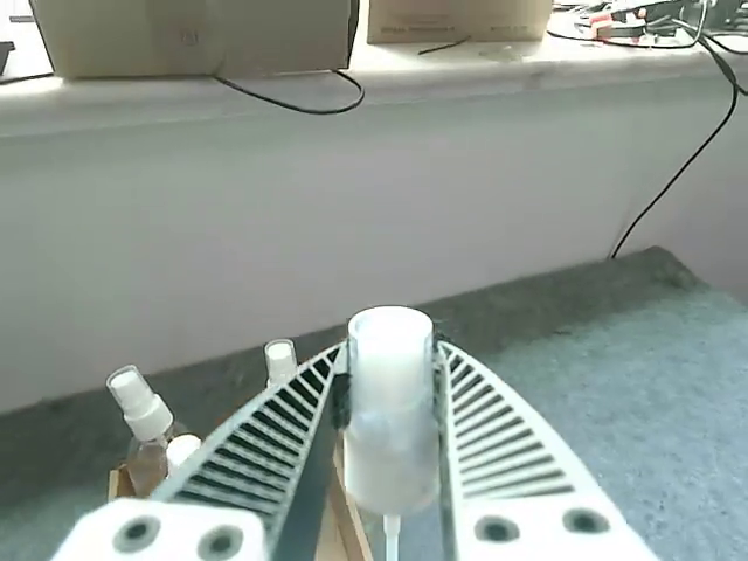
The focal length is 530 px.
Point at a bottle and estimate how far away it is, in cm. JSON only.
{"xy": [149, 417], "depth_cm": 30.5}
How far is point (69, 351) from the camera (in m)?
0.446
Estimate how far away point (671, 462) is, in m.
0.443
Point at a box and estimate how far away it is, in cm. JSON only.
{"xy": [95, 37], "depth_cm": 30.8}
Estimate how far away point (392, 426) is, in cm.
12.3
